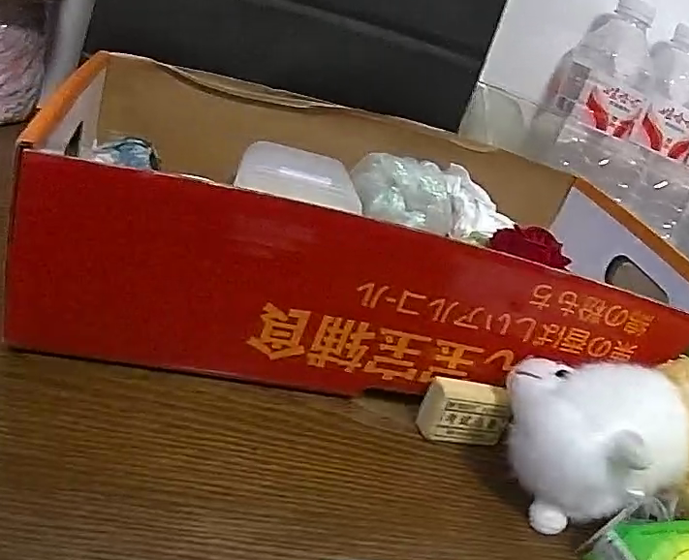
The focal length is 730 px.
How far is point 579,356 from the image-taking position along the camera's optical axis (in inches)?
10.82

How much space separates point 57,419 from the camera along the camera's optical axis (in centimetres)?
20.8

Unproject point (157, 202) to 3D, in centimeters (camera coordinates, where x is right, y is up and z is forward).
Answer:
(-5.6, 2.5, 21.6)

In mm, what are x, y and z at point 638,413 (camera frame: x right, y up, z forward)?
(98, -42, 225)

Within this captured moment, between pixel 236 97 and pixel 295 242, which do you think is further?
pixel 236 97

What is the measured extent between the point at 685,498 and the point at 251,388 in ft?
0.536

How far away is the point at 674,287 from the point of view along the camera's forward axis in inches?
14.81

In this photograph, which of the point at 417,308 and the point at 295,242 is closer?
the point at 295,242

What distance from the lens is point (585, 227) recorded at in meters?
0.468

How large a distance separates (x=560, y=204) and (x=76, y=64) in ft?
1.218

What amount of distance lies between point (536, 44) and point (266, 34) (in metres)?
0.256

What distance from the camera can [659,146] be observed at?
0.575 metres

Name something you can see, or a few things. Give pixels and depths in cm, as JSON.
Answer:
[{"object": "red cardboard box", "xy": [268, 295], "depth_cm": 23.8}, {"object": "small beige block", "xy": [462, 411], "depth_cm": 25.6}]

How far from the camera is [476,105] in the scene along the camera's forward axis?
23.03 inches

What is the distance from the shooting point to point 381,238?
0.235 m

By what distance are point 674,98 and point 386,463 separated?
489 mm

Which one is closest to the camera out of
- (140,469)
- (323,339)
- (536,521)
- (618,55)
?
(140,469)

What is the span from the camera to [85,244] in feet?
0.712
